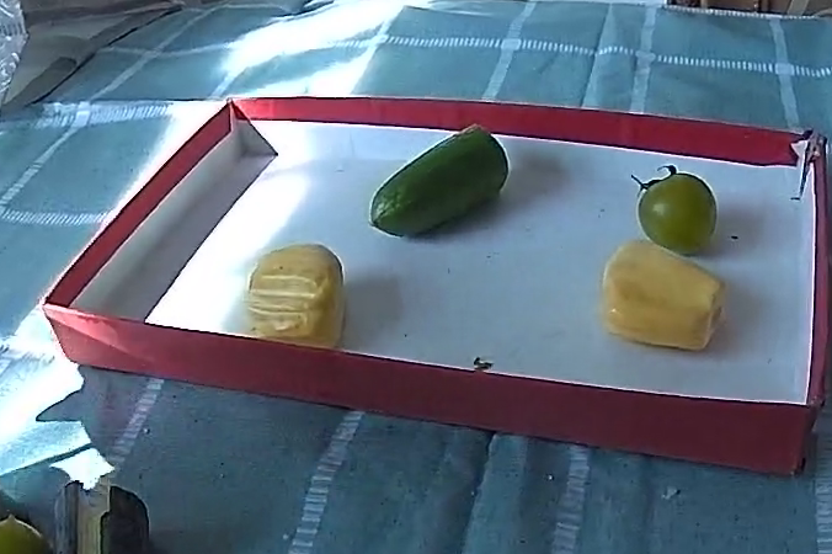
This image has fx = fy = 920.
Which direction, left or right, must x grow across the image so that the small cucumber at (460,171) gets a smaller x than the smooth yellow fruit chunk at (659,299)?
right
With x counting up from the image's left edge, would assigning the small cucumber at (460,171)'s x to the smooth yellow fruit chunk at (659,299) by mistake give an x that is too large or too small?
too small
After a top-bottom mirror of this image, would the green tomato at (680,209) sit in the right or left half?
right
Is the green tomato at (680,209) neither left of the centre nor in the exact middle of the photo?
yes
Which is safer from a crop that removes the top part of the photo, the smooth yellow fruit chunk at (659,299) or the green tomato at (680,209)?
the smooth yellow fruit chunk
